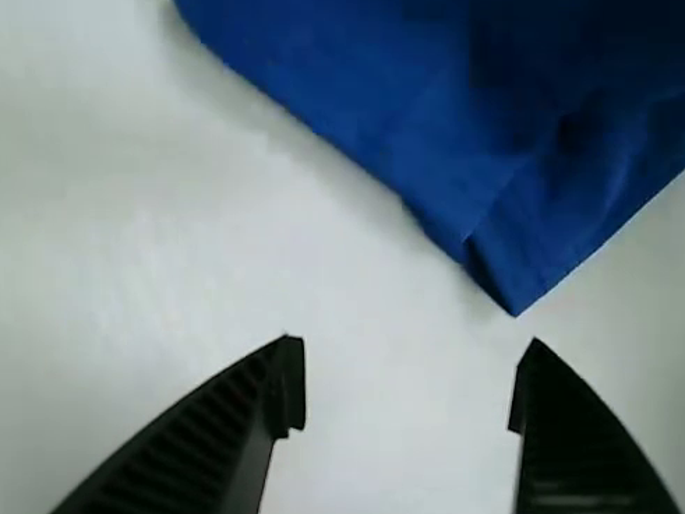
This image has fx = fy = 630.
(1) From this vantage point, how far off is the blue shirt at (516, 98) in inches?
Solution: 7.8
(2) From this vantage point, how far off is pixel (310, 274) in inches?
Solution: 8.3
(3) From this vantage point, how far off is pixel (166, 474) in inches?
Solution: 3.6
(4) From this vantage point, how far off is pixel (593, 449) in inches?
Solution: 3.7
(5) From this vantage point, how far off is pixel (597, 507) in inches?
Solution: 3.3
